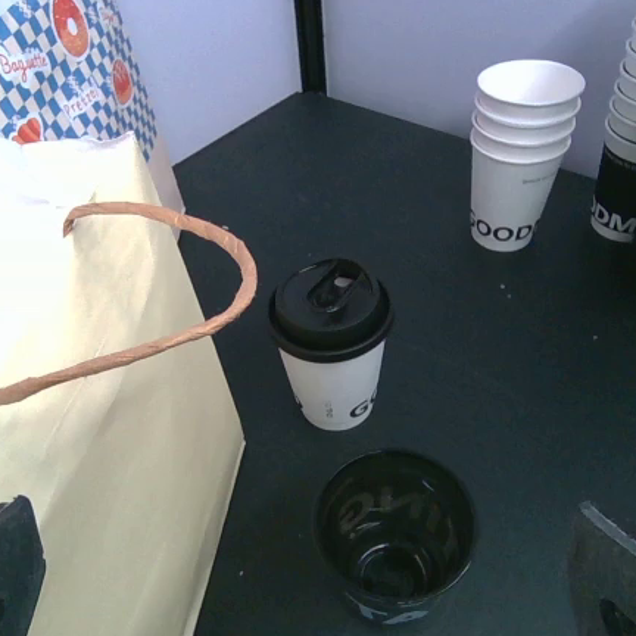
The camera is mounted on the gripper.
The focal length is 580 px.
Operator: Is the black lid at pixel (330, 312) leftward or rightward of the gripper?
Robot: Right.
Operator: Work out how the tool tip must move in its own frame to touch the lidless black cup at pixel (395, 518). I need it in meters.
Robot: Right: 0.058 m, down: 0.196 m and forward: 0.217 m.
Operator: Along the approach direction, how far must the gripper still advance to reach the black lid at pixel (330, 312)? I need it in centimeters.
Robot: Roughly 27.7 cm.
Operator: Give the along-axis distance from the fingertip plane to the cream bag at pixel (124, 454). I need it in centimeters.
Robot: Roughly 13.1 cm.
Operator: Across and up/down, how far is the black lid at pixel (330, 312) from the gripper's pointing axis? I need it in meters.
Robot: Right: 0.015 m and down: 0.076 m.
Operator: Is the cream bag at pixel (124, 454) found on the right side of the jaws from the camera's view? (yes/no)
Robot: No.
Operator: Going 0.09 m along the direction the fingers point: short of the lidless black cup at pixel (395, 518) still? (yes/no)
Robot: Yes.
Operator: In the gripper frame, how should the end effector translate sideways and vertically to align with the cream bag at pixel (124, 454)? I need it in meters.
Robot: Left: 0.079 m and down: 0.081 m.
